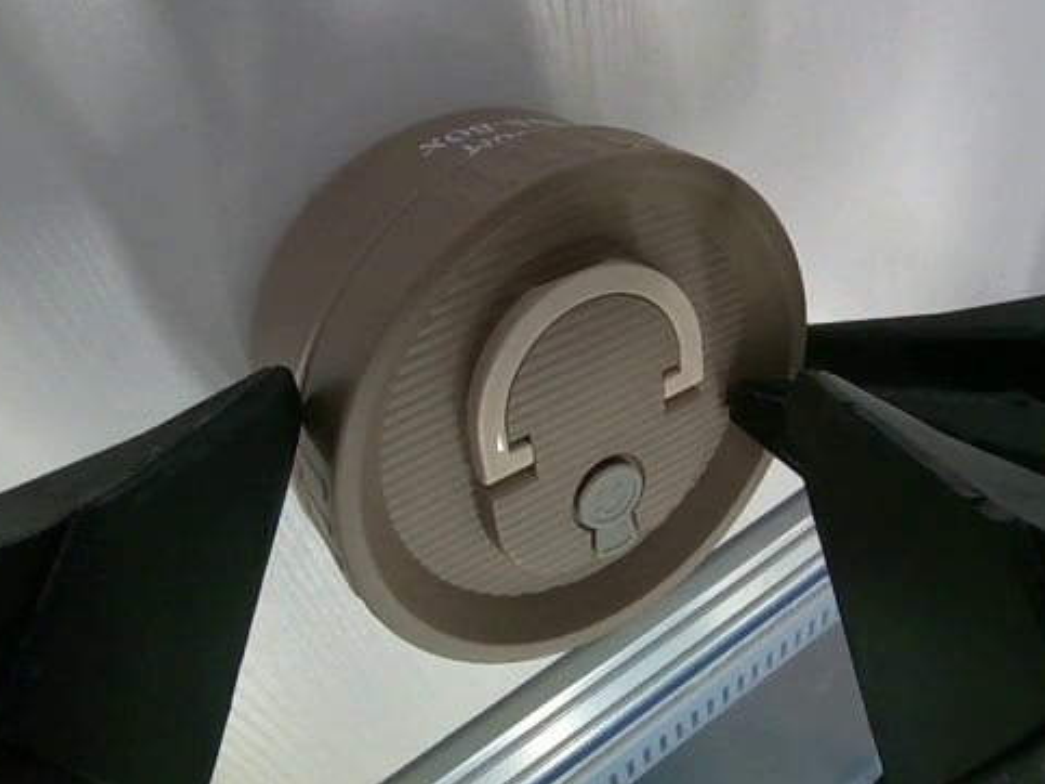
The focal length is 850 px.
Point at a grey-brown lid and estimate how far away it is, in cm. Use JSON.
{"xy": [516, 308], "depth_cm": 15.1}
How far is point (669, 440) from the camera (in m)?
0.185
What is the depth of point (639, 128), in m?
0.236
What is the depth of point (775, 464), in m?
0.379
